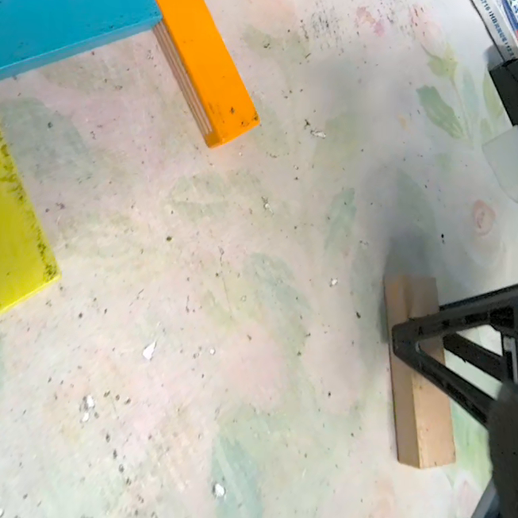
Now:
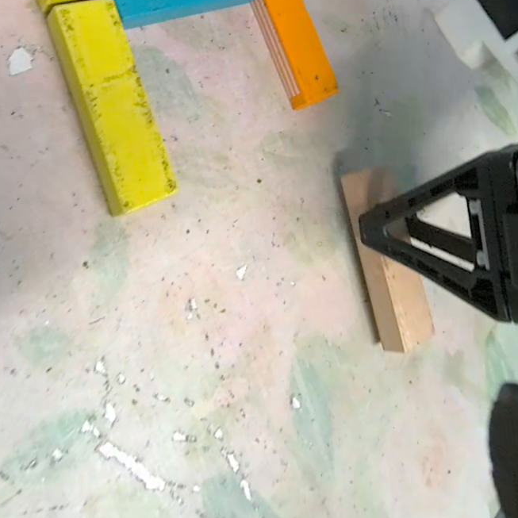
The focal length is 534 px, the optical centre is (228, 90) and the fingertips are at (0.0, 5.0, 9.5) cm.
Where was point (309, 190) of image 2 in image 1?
[229, 237]
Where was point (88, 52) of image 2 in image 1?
out of view
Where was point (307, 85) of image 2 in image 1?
[221, 120]
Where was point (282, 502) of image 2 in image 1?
out of view
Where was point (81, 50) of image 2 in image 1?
out of view
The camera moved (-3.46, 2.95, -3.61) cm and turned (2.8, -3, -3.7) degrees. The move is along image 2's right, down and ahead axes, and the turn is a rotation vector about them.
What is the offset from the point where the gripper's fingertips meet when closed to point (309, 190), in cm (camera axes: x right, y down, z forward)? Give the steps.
Same point in image 1: (229, 237)
Lens distortion: small
Corrected for the turn = (229, 237) rotated by (-2.8, 3, 3.7) degrees = (247, 266)
Shift in y = 266 - 190 = 76 px
Pixels from centre = 266 - 90 = 176 px
Depth = (focal length × move down - pixels from centre × move ahead) / shift = (534 × 2.95 - 176 × (-3.61)) / 76 = (1575.3 - (-635.36)) / 76 = 2210.66 / 76 = 29.1 cm
Right of the camera ≈ 4.4 cm
Down from the camera ≈ 5.1 cm
From the fingertips = (right, down, depth) - fingertips = (4.4, 5.1, 29.1) - (0.0, 5.0, 9.5) = (4.4, 0.1, 19.6) cm
Would closing now pinch that exact spot? no
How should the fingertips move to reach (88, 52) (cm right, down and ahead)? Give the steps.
Same point in image 1: out of view, so can't triangulate
Estimated depth ≈ 23.2 cm
Right of the camera ≈ -6.1 cm
Down from the camera ≈ -1.5 cm
From the fingertips = (right, down, depth) - fingertips = (-6.1, -1.5, 23.2) - (0.0, 5.0, 9.5) = (-6.1, -6.5, 13.7) cm
Would closing now pinch that exact spot? no
